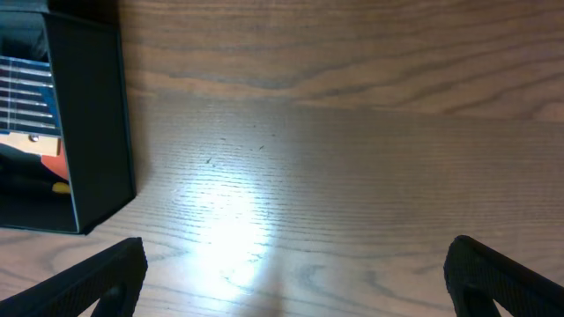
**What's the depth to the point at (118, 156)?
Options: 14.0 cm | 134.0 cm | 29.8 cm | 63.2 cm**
29.8 cm

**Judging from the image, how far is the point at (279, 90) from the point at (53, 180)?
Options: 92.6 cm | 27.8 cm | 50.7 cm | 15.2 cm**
27.8 cm

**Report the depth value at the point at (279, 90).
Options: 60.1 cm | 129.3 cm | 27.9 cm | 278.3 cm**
27.9 cm

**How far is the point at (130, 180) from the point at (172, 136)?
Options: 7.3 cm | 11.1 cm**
7.3 cm

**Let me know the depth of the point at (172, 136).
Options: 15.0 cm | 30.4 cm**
30.4 cm

